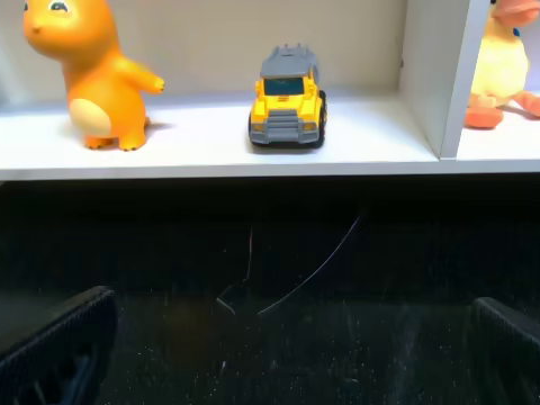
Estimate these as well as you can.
From the lens, the plain pale back wall @ (214, 33) is about 0.427 metres away.
Between the point at (56, 24) and the point at (119, 287), the one that comes first in depth is the point at (56, 24).
Going straight from the plain pale back wall @ (214, 33) to the point at (136, 83) covers 0.151 metres.
Straight-line distance, the point at (17, 272) to the point at (127, 304): 0.132 metres.
Seen from the camera, the point at (127, 304) lies at a depth of 0.305 metres.
